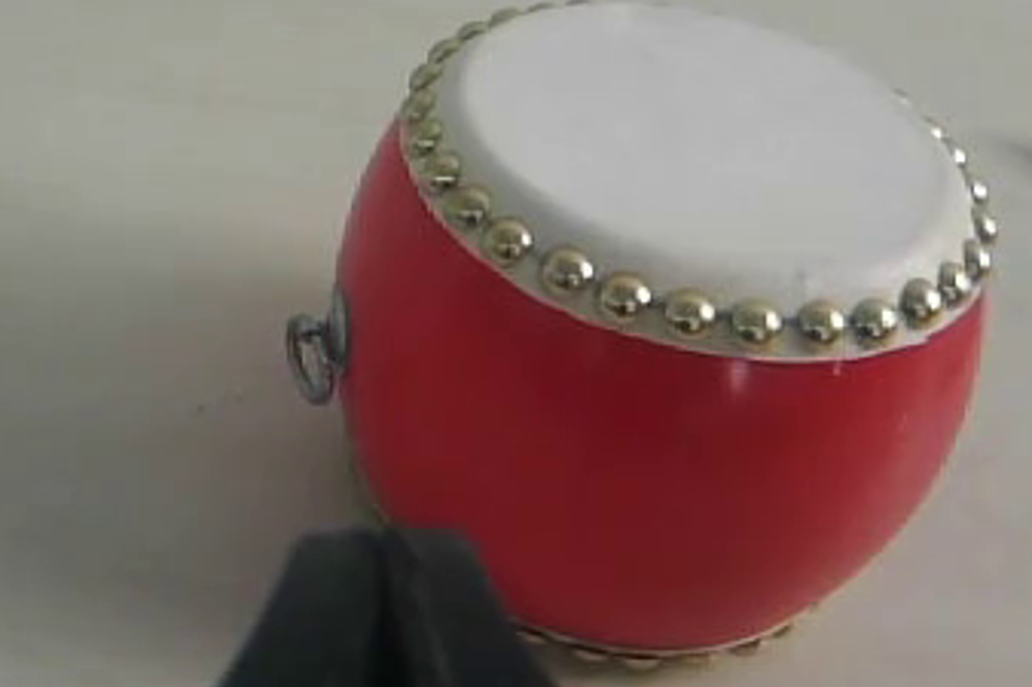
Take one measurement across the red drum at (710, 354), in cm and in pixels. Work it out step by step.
Actual size ≈ 13.1 cm
Edges: (361, 187), (941, 465)
Size in pixels = √((941 − 361)² + (465 − 187)²) = 643 px
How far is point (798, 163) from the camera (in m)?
0.302
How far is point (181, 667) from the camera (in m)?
0.313
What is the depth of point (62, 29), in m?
0.514
